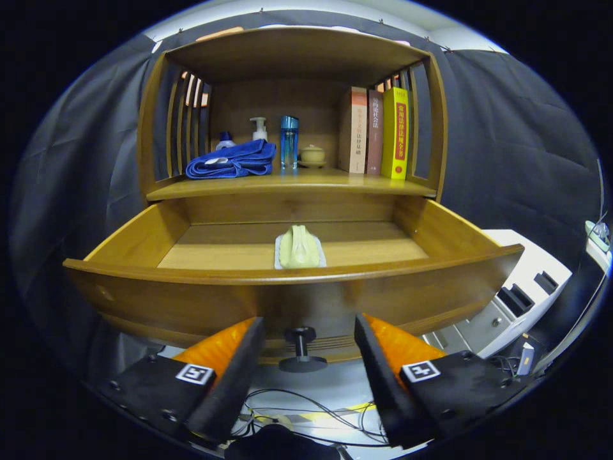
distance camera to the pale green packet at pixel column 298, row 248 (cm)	30
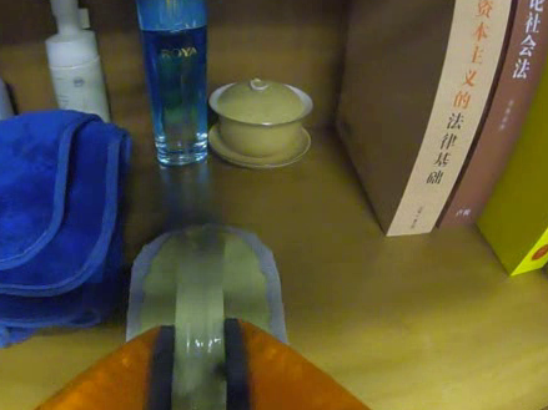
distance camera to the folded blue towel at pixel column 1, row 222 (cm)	19
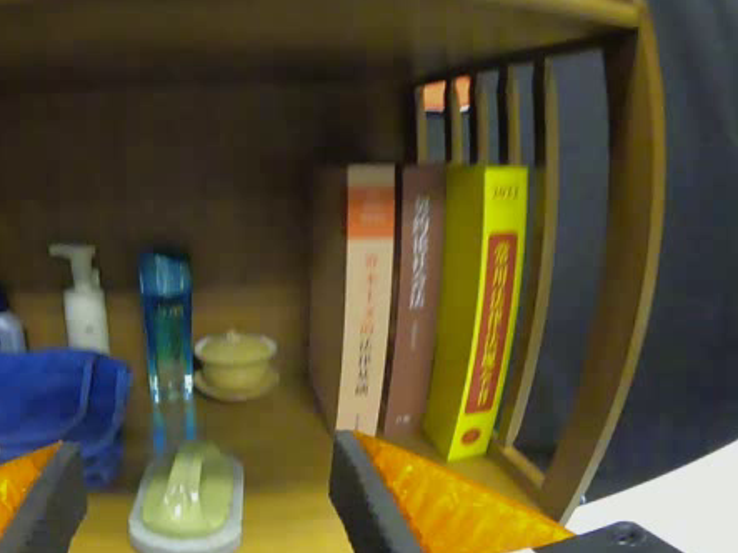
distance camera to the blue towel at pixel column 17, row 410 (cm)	35
